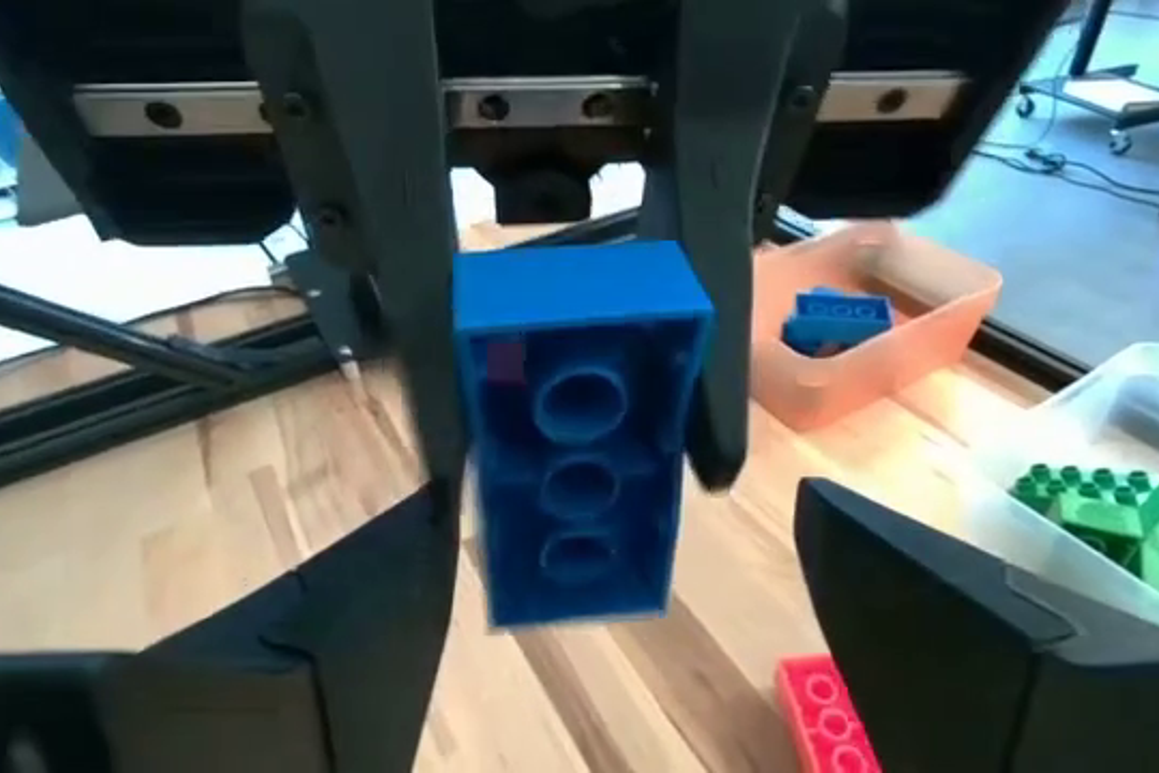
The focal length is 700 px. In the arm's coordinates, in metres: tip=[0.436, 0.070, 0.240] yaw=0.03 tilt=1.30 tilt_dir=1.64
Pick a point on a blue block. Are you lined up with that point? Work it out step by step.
Blue block: at (578, 430)
Where the gripper would land if lowered vertically: (634, 506)
Error right in the image ≈ -0.008 m
Error up in the image ≈ 0.003 m
Image right, in the arm's axes = (cos(yaw), sin(yaw)) = (cos(0.03), sin(0.03)) = (1.000, 0.030)
Image up, in the arm's axes = (-sin(yaw), cos(yaw)) = (-0.030, 1.000)
Move = error right × image right + error up × image up = -0.008 × (1.000, 0.030) + 0.003 × (-0.030, 1.000) = (-0.008, 0.003) m
Goal = tip + move = (0.436, 0.070) + (-0.008, 0.003) = (0.428, 0.073) m
Length of the move = √((-0.008)² + 0.003²) = 0.009 m
Lined up (within 0.02 m)? 0.009 < 0.02, so yes
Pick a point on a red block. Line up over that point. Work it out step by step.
Red block: at (825, 720)
Where the gripper would land if lowered vertically: (634, 506)
Error right in the image ≈ 0.077 m
Error up in the image ≈ 0.082 m (measured in the arm's xy plane; from this camera angle, the point appears below the landing spot)
Image right, in the arm's axes = (cos(yaw), sin(yaw)) = (cos(0.03), sin(0.03)) = (1.000, 0.030)
Image up, in the arm's axes = (-sin(yaw), cos(yaw)) = (-0.030, 1.000)
Move = error right × image right + error up × image up = 0.077 × (1.000, 0.030) + 0.082 × (-0.030, 1.000) = (0.075, 0.084) m
Goal = tip + move = (0.436, 0.070) + (0.075, 0.084) = (0.511, 0.154) m
Length of the move = √(0.075² + 0.084²) = 0.113 m
Lined up before the move (within 0.02 m)? 0.113 ≥ 0.02, so no
